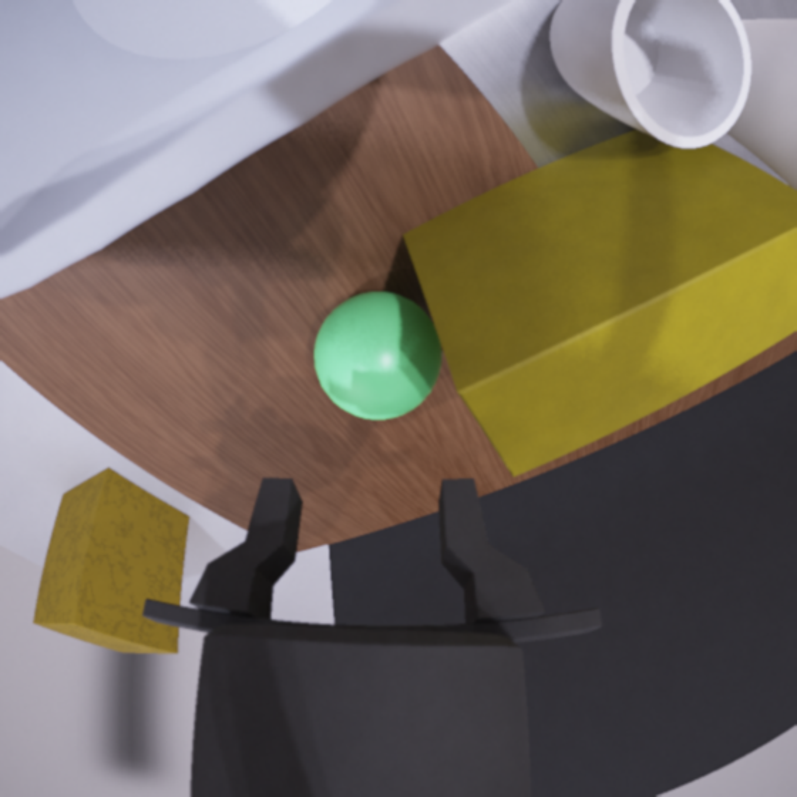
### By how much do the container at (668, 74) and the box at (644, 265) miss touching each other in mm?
9 millimeters

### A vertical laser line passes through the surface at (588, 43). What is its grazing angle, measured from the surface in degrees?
2°

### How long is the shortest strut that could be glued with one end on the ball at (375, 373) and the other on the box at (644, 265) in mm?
7 millimeters

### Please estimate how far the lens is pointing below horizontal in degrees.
42°

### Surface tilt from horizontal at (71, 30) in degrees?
80°

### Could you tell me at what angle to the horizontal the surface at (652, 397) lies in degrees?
0°

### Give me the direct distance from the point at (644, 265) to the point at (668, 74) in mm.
109 millimeters

